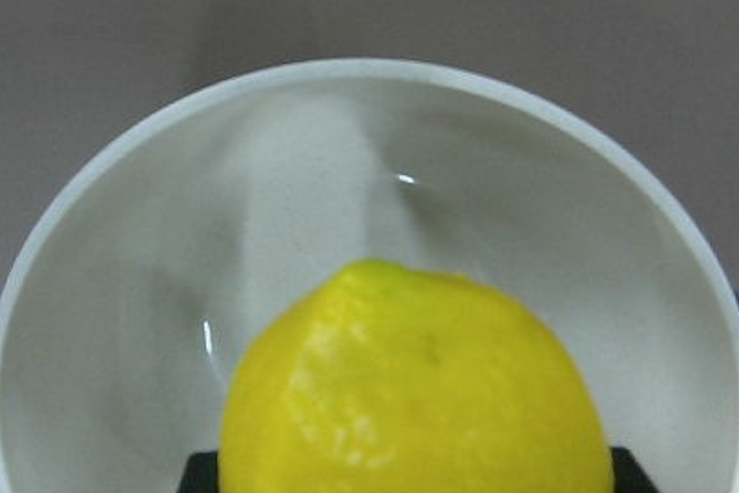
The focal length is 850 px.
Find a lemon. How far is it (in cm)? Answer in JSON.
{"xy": [415, 448], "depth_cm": 12.3}
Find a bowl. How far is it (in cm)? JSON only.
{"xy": [124, 296], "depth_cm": 21.0}
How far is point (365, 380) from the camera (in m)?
0.13
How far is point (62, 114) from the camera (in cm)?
22.8
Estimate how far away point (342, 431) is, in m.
0.12
